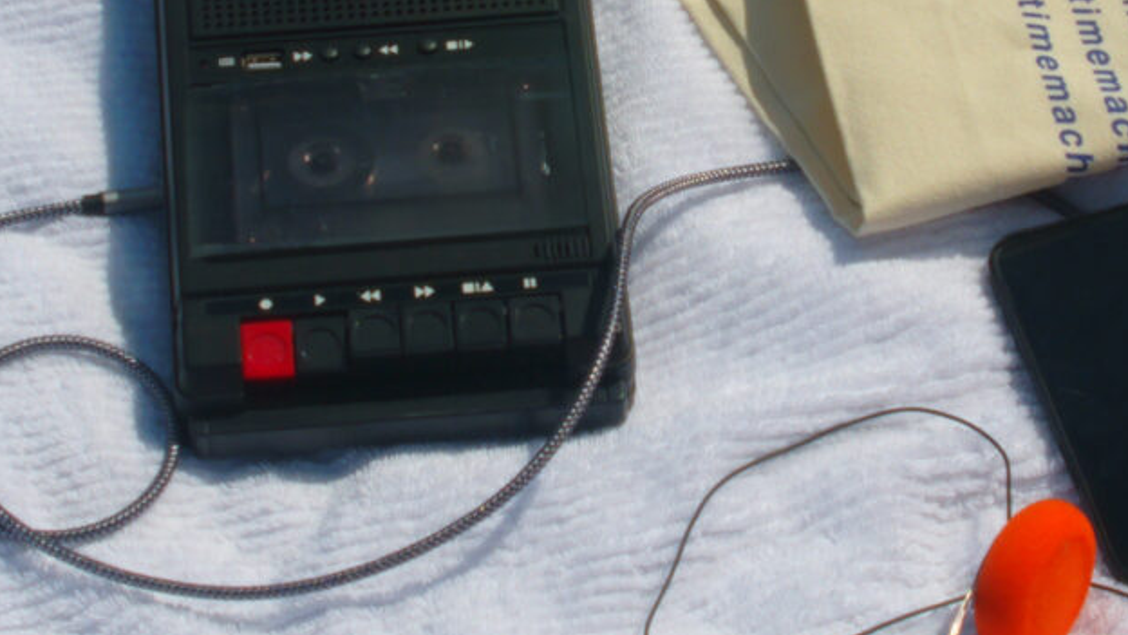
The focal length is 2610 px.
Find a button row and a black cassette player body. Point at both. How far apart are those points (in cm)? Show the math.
Button row: at (393, 335), depth ≈ 85.2 cm
Black cassette player body: at (378, 125), depth ≈ 88.7 cm
Difference across the image ≈ 6.7 cm
Depth difference = 88.7 − 85.2 = 3.5 cm
Straight-line distance = √(difference across the image² + depth difference²) = √(6.7² + 3.5²) = 7.6 cm
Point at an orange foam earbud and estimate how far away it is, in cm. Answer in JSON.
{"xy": [1033, 581], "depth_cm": 80.5}
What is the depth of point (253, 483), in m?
0.870
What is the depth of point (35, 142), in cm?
92.1
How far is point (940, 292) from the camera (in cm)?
88.6
